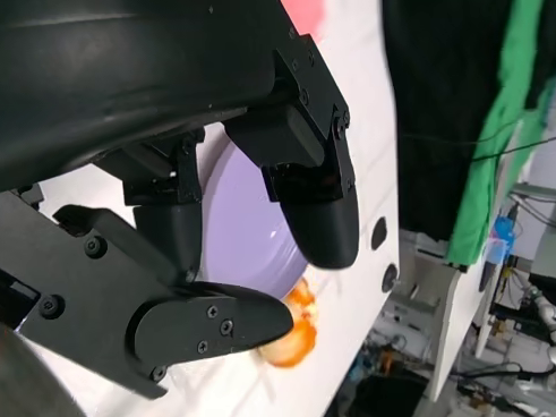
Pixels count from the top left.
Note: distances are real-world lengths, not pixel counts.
Straight-line distance, the spot at pixel [471, 304] to the spot at pixel [501, 153]: 710mm.
Between the spot at pixel [467, 94] and the spot at pixel [103, 290], the one lying at greater depth is the spot at pixel [467, 94].
Taking depth into account, the spot at pixel [103, 290] and the spot at pixel [348, 39] are 483mm apart.
In the comparison between the spot at pixel [400, 23] and the spot at pixel [471, 304], the closer to the camera is the spot at pixel [400, 23].
Going straight from the spot at pixel [467, 94] to the spot at pixel [421, 394] covers 2259mm.
